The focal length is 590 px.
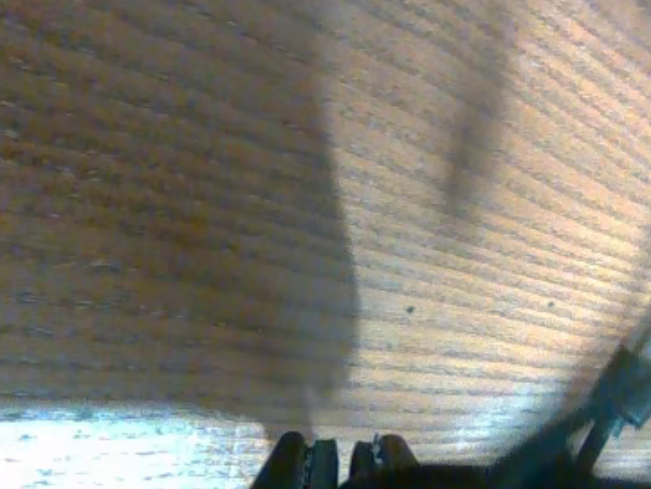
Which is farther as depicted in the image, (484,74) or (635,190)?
(635,190)

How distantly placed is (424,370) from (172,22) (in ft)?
0.266

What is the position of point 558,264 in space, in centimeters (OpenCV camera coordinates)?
(5.1, 0.4, 12.8)

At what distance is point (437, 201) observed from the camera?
102 mm

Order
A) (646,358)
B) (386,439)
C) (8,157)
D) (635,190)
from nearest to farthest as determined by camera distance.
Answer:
(8,157) → (386,439) → (635,190) → (646,358)

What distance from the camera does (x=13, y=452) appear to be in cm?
8.2

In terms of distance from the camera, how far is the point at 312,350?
0.333ft

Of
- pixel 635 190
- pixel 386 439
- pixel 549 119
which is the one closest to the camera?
pixel 386 439

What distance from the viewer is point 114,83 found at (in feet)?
0.229

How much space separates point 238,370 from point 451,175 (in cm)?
4.9

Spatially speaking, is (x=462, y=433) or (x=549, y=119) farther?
(x=462, y=433)

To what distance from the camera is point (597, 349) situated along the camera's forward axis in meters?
0.151

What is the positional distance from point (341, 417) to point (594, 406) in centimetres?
8.9

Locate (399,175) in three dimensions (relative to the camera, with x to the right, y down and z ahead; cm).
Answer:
(1.2, -1.1, 9.6)

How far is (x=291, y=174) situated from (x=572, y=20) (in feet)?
0.190

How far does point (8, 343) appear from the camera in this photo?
0.075 m

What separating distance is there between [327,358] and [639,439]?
136mm

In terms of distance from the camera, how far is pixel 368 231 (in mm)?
97

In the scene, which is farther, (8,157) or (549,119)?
(549,119)

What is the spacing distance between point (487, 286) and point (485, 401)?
0.108 feet

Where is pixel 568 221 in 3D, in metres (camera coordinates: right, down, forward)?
(0.052, -0.005, 0.123)

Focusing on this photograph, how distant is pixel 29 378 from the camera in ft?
0.258

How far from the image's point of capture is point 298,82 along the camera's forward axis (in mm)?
81
